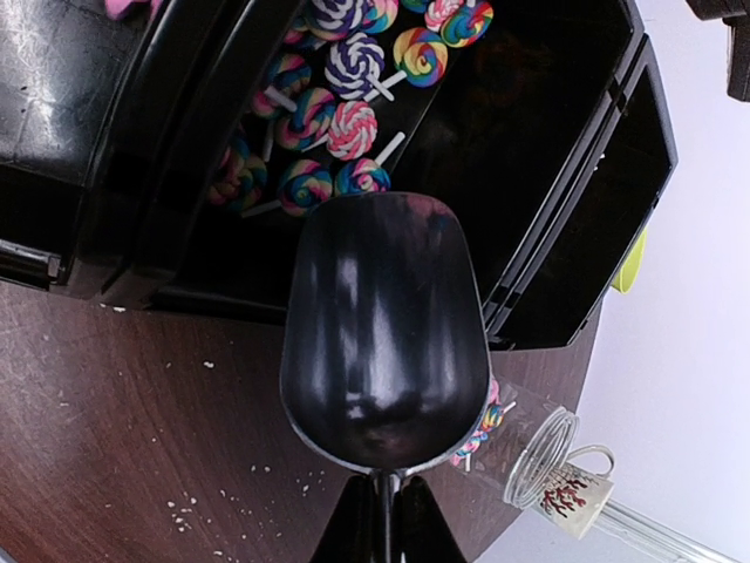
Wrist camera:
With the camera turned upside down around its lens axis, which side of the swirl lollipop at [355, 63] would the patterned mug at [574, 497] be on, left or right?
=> left
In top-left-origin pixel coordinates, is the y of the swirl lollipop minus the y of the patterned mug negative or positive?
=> negative
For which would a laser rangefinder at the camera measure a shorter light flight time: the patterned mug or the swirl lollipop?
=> the swirl lollipop
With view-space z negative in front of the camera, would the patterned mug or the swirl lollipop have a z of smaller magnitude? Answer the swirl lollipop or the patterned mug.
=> the swirl lollipop
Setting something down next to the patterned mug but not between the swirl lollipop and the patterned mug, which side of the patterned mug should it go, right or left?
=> right
